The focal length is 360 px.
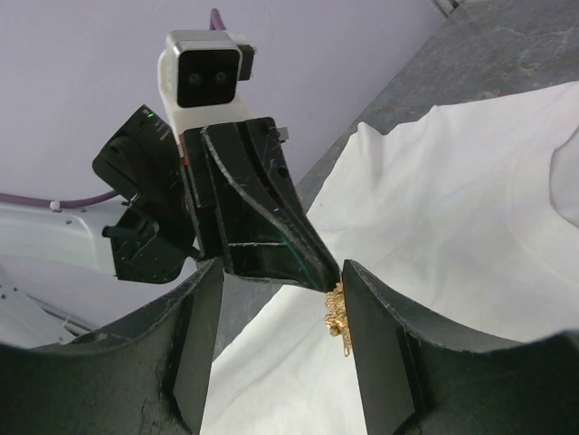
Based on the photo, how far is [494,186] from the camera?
276 millimetres

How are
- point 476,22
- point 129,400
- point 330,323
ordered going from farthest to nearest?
point 476,22
point 330,323
point 129,400

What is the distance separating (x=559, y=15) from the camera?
33.5 cm

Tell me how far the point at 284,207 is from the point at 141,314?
12.7 centimetres

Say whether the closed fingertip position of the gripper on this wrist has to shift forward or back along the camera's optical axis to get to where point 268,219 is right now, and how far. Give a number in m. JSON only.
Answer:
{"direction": "forward", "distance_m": 0.061}

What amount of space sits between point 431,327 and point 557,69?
0.333 meters

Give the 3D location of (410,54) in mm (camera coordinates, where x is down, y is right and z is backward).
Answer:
(-287, 216, -618)

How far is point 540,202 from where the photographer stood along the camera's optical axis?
0.777 feet

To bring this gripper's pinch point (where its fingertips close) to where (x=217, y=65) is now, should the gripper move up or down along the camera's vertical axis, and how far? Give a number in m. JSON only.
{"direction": "up", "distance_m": 0.117}

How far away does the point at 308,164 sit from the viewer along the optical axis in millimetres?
698

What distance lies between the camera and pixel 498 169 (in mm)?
284

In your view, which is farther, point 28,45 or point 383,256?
point 28,45

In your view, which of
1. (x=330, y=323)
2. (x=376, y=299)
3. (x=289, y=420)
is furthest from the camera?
(x=289, y=420)

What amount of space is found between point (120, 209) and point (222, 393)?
26.0cm

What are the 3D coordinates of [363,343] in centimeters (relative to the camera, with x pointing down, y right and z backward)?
(3.9, 2.3, -11.0)

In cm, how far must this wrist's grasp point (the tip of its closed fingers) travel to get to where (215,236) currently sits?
10.6

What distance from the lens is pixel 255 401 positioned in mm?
372

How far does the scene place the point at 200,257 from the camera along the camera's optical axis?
24.6cm

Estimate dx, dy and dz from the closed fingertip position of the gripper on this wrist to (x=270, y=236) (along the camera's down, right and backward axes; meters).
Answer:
(-0.010, -0.008, -0.063)

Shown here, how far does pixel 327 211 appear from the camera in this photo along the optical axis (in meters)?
0.476

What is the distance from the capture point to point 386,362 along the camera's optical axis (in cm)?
8.6

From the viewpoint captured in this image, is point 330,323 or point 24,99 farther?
point 24,99

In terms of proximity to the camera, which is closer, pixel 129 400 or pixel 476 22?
pixel 129 400

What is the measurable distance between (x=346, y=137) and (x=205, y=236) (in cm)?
40.3

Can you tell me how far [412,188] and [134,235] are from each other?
27.1cm

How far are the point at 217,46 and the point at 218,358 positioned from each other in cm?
41.5

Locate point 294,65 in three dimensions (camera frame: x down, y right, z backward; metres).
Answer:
(-0.266, 0.012, -0.615)
